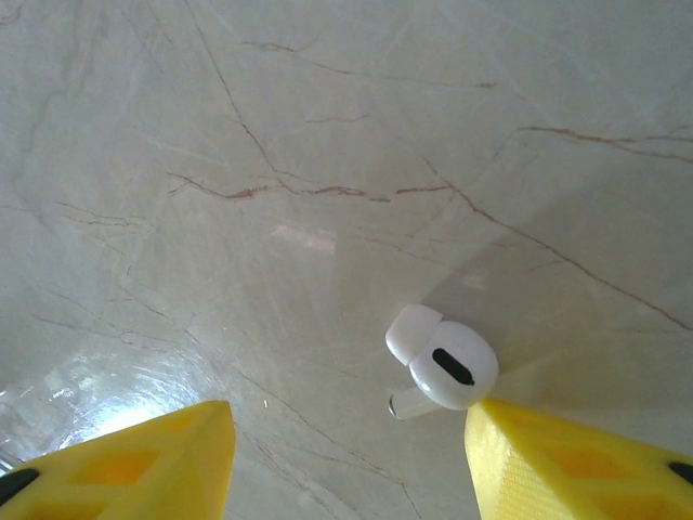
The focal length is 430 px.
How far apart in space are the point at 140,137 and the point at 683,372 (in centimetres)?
12.3

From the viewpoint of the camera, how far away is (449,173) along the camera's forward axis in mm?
75

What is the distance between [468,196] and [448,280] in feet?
0.058

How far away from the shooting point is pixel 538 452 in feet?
0.219

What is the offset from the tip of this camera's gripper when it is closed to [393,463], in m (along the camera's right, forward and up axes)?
(0.013, 0.023, -0.020)

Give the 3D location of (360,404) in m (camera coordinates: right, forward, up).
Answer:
(0.005, 0.112, -0.038)

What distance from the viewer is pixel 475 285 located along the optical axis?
8.2 cm

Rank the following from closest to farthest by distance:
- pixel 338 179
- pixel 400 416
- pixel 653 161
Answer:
pixel 653 161
pixel 338 179
pixel 400 416

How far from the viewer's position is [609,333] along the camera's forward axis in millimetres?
75

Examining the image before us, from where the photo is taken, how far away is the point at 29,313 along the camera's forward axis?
0.176 metres

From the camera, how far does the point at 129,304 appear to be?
139 mm

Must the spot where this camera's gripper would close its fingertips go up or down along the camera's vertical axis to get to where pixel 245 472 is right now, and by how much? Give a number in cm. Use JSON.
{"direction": "down", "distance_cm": 4.2}

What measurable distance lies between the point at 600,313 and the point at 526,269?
0.014 m

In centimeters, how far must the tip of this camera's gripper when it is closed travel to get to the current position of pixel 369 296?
2.8

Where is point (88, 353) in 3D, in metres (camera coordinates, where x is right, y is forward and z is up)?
(-0.101, 0.168, -0.037)

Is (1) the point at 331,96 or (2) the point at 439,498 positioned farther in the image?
(2) the point at 439,498

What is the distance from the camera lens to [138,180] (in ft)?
0.364

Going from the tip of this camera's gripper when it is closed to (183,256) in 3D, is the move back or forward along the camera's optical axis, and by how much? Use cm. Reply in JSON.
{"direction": "forward", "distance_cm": 2.3}

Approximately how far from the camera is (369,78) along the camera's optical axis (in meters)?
0.074

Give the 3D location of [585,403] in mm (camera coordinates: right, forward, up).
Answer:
(48, 83, -28)

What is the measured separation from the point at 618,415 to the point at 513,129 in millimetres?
58

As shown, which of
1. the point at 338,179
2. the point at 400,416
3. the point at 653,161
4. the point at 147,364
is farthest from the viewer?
the point at 147,364

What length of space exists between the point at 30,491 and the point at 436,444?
0.272 feet

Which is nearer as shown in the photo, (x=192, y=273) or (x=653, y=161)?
(x=653, y=161)

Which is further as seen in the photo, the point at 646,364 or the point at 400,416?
the point at 400,416

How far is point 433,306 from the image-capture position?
88 mm

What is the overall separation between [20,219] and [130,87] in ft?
0.272
